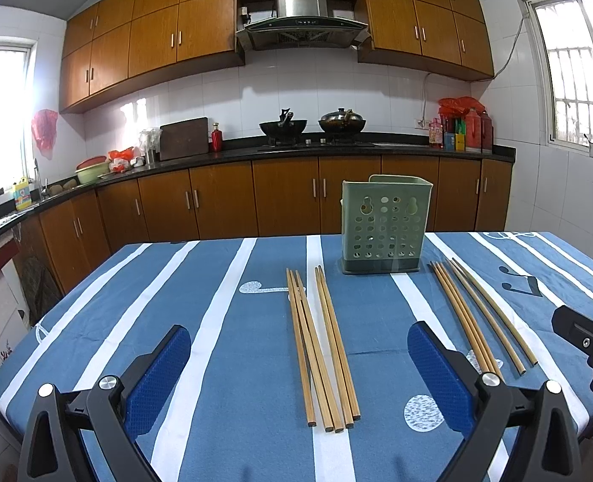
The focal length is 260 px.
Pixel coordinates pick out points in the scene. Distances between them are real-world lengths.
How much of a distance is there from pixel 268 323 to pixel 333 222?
1322 mm

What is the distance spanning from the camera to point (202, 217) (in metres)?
1.520

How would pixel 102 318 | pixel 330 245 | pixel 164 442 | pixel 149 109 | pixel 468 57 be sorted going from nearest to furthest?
pixel 164 442, pixel 102 318, pixel 330 245, pixel 468 57, pixel 149 109

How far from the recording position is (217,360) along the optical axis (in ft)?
0.796

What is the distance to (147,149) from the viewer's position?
1742 millimetres

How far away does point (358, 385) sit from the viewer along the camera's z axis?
20.7 centimetres

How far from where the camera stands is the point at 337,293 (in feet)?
1.149

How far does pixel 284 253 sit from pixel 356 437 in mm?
352

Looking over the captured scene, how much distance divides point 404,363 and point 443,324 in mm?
86

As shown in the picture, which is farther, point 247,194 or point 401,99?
point 401,99

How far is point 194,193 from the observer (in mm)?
1462

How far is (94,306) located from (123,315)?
81 millimetres

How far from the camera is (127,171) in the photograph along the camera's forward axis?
5.257 ft

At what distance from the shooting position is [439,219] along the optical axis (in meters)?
1.599

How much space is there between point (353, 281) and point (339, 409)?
214 mm

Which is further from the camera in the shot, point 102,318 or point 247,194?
point 247,194

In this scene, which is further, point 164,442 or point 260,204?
point 260,204

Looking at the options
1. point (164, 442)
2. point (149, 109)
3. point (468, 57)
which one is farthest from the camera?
point (149, 109)

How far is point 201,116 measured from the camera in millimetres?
1800

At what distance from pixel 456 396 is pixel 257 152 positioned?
1532mm

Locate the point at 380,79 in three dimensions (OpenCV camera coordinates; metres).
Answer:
(0.664, -1.298, 1.742)

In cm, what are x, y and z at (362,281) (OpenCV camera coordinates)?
(9.7, 5.9, 37.5)

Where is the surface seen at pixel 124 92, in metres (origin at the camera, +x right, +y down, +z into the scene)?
(-1.424, -1.245, 1.567)
